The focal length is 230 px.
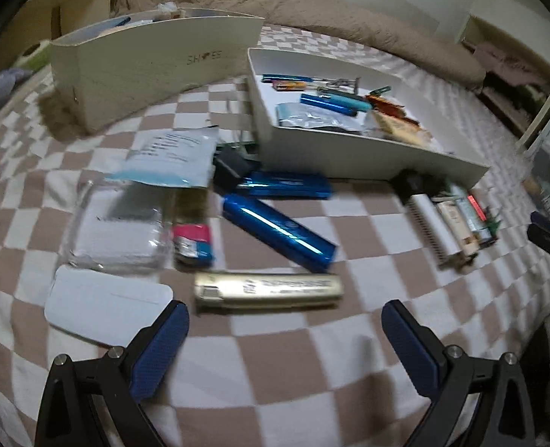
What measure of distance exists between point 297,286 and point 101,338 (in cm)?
10.9

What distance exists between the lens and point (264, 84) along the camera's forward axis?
1.000ft

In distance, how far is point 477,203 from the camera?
0.742 ft

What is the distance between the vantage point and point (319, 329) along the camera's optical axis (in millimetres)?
117

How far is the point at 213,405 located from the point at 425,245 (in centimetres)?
19.5

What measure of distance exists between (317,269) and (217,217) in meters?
0.072

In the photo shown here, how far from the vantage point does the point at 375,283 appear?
5.57 inches

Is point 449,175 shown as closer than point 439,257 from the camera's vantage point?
No

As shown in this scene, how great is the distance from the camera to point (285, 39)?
51.6cm

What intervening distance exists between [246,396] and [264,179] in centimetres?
14.2

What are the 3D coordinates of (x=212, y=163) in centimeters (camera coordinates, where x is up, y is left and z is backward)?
(4.2, 4.4, -15.6)

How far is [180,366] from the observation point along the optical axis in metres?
0.091

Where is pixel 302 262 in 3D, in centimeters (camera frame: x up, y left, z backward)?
(-2.4, -1.7, -13.9)

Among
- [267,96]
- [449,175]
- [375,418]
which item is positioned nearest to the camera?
[375,418]

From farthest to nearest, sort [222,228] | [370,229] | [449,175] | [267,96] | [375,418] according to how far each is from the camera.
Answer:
1. [267,96]
2. [449,175]
3. [370,229]
4. [222,228]
5. [375,418]

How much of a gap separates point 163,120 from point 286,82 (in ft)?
0.610

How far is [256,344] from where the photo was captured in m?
0.106

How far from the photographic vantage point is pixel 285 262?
140 mm

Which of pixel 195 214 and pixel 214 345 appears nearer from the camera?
pixel 214 345

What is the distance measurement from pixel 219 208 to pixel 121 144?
0.423 ft

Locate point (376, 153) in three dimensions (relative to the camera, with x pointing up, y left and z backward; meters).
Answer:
(0.060, -0.085, -0.175)

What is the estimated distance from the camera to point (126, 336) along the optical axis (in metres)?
0.086
